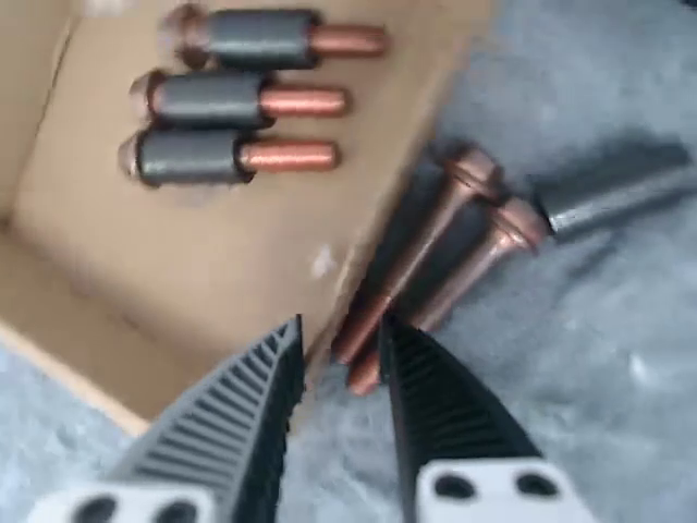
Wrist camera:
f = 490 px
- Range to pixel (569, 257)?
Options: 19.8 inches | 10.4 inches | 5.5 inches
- 5.5 inches
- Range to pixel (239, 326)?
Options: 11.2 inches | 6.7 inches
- 6.7 inches
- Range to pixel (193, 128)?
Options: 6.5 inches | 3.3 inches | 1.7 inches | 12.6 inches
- 6.5 inches
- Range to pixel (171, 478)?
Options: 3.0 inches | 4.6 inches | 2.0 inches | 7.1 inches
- 3.0 inches
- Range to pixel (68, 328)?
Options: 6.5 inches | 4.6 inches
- 6.5 inches
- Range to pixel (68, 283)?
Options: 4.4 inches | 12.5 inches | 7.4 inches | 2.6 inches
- 7.4 inches
